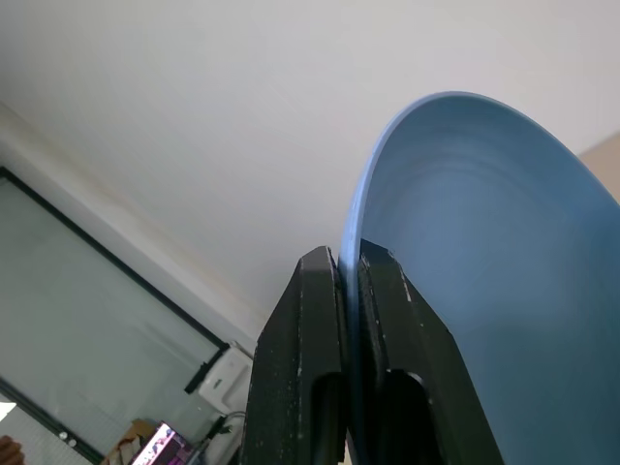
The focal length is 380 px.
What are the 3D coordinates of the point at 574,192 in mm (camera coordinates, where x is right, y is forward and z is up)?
(129, 182, 20)

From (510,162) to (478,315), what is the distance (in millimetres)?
71

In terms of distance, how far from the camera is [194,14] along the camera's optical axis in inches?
30.59

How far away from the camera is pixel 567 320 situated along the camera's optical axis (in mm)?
166

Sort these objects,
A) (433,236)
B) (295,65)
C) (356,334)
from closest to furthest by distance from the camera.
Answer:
(356,334)
(433,236)
(295,65)

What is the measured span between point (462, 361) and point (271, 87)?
2.687 ft

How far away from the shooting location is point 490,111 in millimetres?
154

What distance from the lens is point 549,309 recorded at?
16.5 centimetres

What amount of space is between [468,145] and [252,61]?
0.73 m

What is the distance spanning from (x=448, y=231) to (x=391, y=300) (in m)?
0.09

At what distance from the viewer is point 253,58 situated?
2.570 feet

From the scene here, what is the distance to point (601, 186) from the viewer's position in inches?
7.18

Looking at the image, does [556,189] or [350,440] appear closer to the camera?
[350,440]

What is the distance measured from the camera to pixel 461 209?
0.16 m

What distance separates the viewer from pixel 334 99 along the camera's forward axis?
76.7cm

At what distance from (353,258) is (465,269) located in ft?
0.30

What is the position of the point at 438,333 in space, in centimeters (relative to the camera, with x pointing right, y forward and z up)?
(2.3, 6.5, -1.7)

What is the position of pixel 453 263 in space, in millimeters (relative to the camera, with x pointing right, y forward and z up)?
(58, 151, -12)

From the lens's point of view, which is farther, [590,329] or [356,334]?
[590,329]

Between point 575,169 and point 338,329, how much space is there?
0.17 m

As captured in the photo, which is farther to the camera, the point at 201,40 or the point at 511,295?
the point at 201,40

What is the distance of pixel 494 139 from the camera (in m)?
0.16

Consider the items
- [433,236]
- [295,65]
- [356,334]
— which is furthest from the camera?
[295,65]
